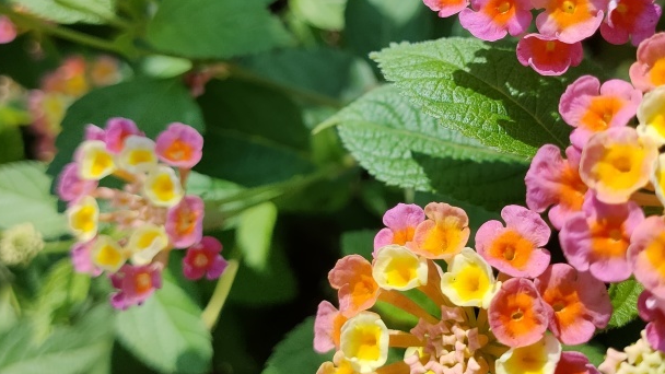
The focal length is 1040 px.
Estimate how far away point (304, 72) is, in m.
0.176
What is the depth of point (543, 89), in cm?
12.8
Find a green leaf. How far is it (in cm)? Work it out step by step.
Position in the image: (479, 92)
Edges: (381, 51), (567, 130)
Size in the image = sqrt((567 - 381)^2 + (130 - 51)^2) = 202 px
Actual size: about 2.5 cm
Depth = focal length * actual size / size in the image = 1040 * 2.5 / 202 = 12.9 cm
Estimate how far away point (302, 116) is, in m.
0.171
